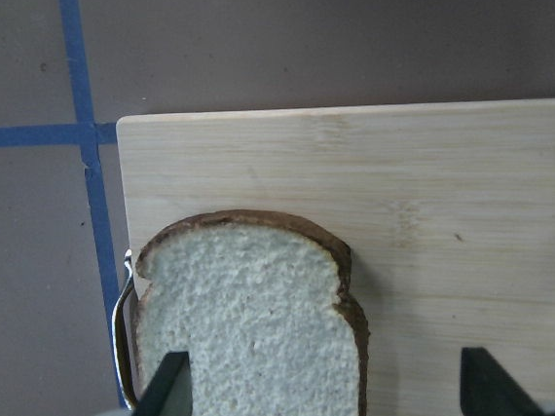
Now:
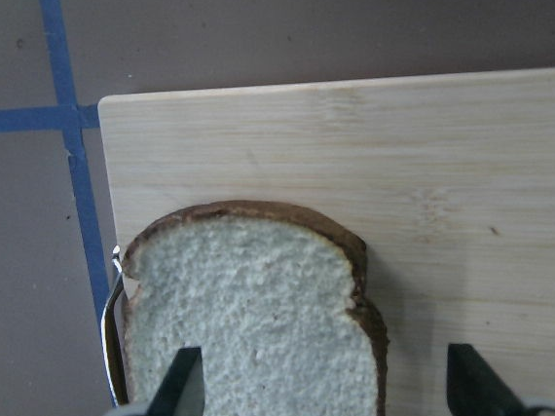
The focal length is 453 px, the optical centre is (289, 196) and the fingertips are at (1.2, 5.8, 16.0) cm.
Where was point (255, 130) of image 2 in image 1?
[255, 148]
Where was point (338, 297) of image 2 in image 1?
[326, 294]
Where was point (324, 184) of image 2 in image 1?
[315, 196]
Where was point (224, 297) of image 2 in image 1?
[226, 294]
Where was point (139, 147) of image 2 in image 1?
[153, 162]
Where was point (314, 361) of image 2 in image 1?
[305, 350]
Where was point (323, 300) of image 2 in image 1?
[313, 296]
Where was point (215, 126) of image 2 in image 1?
[221, 144]
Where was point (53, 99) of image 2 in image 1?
[72, 117]
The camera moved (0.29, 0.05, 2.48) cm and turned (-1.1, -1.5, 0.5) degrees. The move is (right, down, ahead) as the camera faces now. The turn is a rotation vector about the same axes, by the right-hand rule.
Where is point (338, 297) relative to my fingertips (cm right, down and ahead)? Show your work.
Match in image 1: (326, 294)
Lens distortion: small, but the point shifts too little to triangulate reliably
Depth by eye ≈ 15.0 cm
Right of the camera = (x - centre x) × depth / focal length = (338 - 289) × 15.0 / 453 = 1.6 cm
Down from the camera = (y - centre y) × depth / focal length = (297 - 196) × 15.0 / 453 = 3.3 cm
From the fingertips = (right, down, depth) - fingertips = (1.6, 3.3, 15.0) - (1.2, 5.8, 16.0) = (0.4, -2.5, -1.0) cm
Would closing now pinch that exact spot? no
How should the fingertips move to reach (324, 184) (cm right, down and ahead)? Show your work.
Match in image 1: (315, 196)
Lens distortion: small
With the camera's turn undone = (315, 196) rotated by (1.1, 1.5, -0.5) degrees = (327, 187)
Disparity in x = 327 - 324 = 3 px, too small to triangulate
Depth by eye ≈ 15.9 cm
Right of the camera = (x - centre x) × depth / focal length = (324 - 289) × 15.9 / 453 = 1.2 cm
Down from the camera = (y - centre y) × depth / focal length = (184 - 196) × 15.9 / 453 = -0.4 cm
From the fingertips = (right, down, depth) - fingertips = (1.2, -0.4, 15.9) - (1.2, 5.8, 16.0) = (0.0, -6.2, -0.1) cm
Would closing now pinch that exact spot? no
